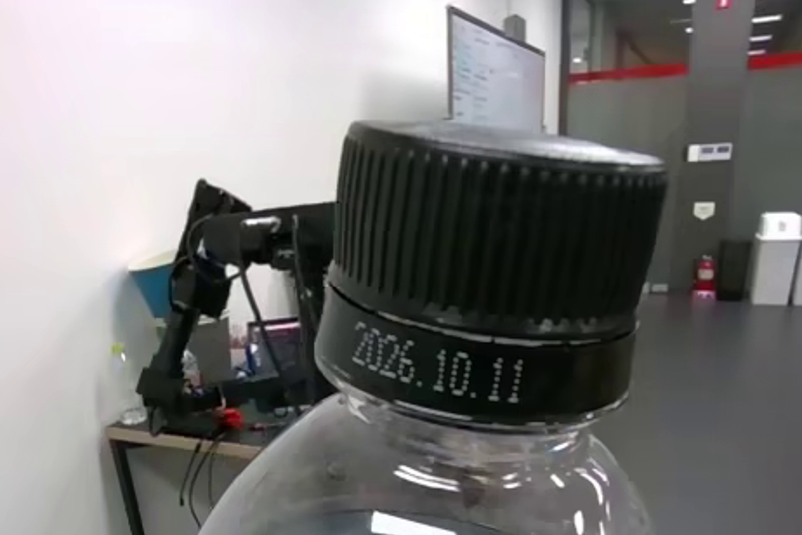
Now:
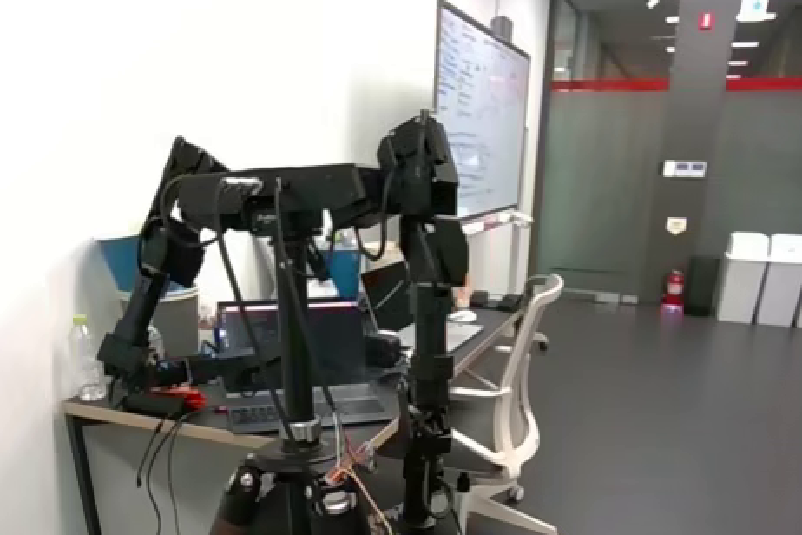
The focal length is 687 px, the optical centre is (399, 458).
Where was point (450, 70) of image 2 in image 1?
[464, 75]
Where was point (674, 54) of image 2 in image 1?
[692, 36]
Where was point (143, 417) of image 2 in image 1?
[182, 438]
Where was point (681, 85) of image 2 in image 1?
[701, 68]
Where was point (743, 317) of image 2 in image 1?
[779, 298]
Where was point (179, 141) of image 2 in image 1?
[201, 183]
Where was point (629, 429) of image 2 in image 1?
[664, 421]
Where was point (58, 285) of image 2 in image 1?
[96, 317]
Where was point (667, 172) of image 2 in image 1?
[692, 157]
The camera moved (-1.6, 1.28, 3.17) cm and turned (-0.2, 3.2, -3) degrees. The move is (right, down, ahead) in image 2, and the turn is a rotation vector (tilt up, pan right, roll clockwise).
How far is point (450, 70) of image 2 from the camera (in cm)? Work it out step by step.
In image 1: (464, 75)
Lens distortion: small
With the camera's turn undone = (464, 75) rotated by (0.2, -3.2, 3) degrees = (445, 77)
Shift in y = 77 - 70 = 7 px, too small to triangulate
Estimated depth ≈ 290.8 cm
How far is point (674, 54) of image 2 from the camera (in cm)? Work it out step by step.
In image 1: (692, 36)
Lens distortion: too large to triangulate
Estimated depth ≈ 533.6 cm
